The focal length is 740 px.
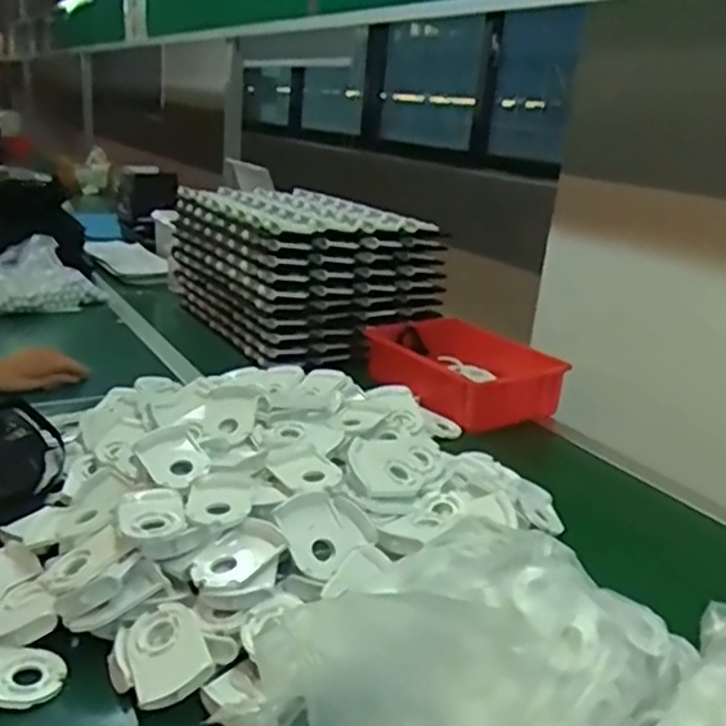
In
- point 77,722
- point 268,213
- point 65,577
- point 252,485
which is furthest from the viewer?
point 268,213

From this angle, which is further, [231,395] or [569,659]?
[231,395]

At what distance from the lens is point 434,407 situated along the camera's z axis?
3.884 feet

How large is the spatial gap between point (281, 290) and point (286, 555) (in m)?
0.678

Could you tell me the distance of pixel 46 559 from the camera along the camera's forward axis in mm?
695

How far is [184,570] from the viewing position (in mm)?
650

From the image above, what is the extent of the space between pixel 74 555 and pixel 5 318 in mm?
1022

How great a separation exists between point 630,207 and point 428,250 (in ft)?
1.233

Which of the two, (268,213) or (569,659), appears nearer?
(569,659)

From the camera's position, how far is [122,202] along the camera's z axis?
262.2cm

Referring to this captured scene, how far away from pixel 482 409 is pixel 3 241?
1.203 meters

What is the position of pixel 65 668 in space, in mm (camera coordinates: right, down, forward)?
(-230, 236, 573)

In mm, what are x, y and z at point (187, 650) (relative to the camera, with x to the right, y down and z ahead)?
(-134, 219, 567)

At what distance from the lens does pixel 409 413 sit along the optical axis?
94.3cm

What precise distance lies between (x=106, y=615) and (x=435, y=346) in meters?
0.918

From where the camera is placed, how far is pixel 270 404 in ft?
2.914

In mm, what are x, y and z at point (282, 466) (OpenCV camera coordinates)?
(-83, 107, 769)

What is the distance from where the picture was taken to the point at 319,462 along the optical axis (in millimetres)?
770

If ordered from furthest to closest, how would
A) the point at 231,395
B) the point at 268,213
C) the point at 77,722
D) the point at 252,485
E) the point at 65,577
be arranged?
1. the point at 268,213
2. the point at 231,395
3. the point at 252,485
4. the point at 65,577
5. the point at 77,722

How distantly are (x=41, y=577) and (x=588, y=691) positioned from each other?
46.1 centimetres

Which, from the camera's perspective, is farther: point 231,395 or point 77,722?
point 231,395

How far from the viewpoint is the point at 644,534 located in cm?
113.6

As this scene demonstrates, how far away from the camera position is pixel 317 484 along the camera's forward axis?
2.359ft
